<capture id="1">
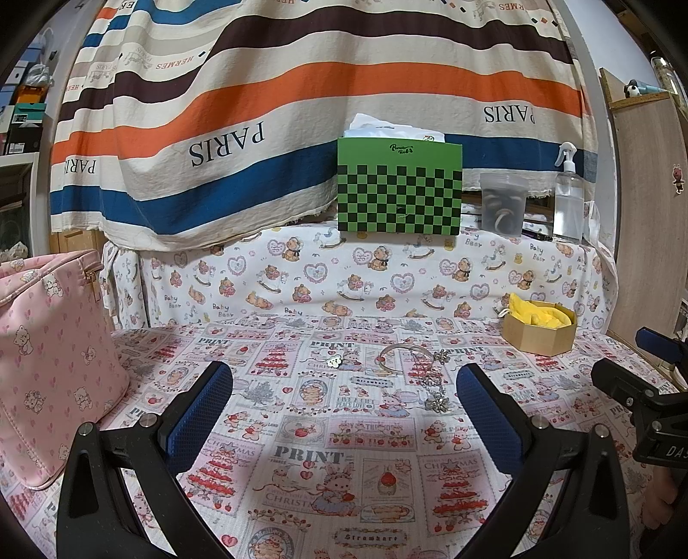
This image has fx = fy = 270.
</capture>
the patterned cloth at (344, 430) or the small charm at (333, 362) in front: The patterned cloth
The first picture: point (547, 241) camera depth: 36.0 cm
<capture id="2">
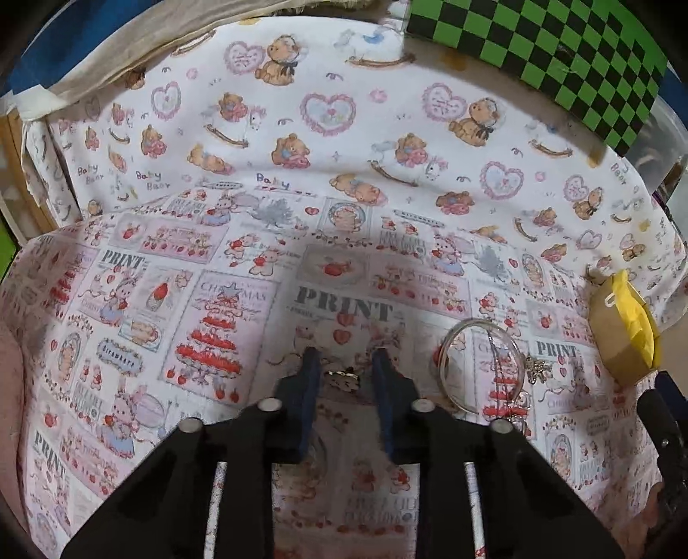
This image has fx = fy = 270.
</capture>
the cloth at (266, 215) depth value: 18.5 cm
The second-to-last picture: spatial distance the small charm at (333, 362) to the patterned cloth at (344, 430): 10.2 cm
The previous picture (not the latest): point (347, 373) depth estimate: 27.5 cm
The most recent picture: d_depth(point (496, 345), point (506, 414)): 2.6 cm
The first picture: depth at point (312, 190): 40.1 cm
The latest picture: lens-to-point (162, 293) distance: 13.9 cm
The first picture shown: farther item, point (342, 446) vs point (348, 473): Point (342, 446)
